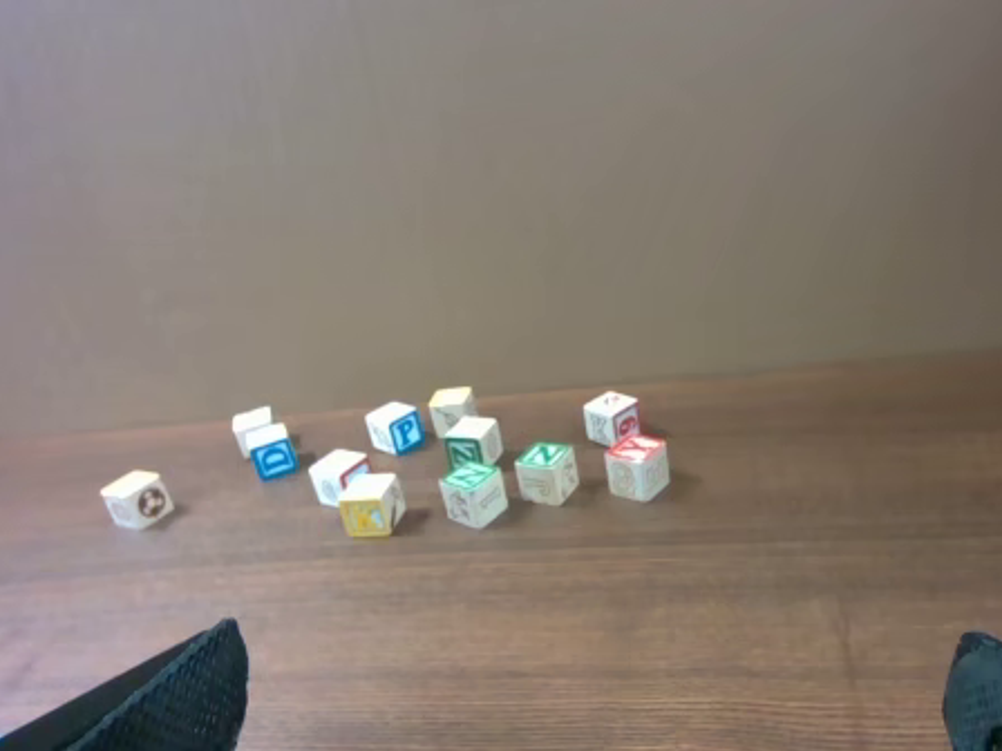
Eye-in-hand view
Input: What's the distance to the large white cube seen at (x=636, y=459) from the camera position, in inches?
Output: around 18.1in
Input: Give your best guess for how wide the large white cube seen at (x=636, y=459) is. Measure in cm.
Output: around 3.9cm
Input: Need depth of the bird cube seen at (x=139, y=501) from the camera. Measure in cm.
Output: around 52.1cm
